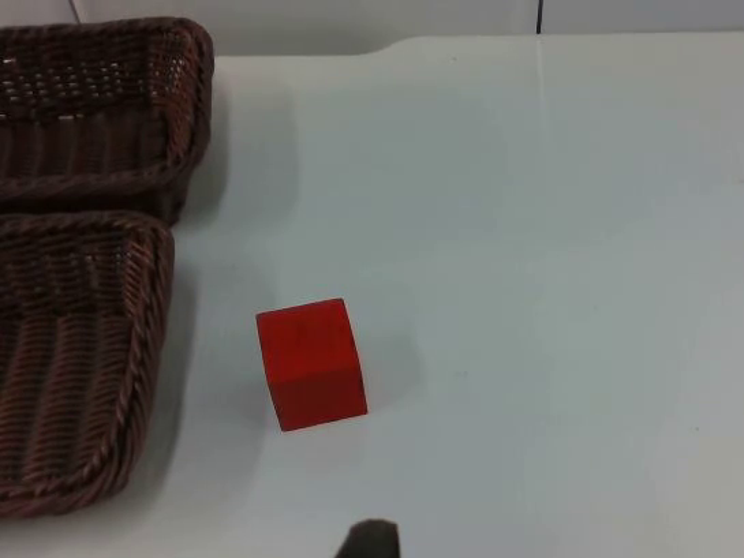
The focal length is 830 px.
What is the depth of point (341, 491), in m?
0.438
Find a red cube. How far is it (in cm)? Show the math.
Position in the image: (307, 341)
Edge pixels: (300, 306), (323, 421)
Span in the image = √((323 - 300)² + (421 - 306)²) = 117 px
Physical span ≈ 6.5 cm
Distance from the camera = focal length × physical span / span in the image = 830 × 6.5 / 117 = 46.1 cm
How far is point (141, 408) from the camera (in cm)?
40.3
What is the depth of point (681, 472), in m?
0.442
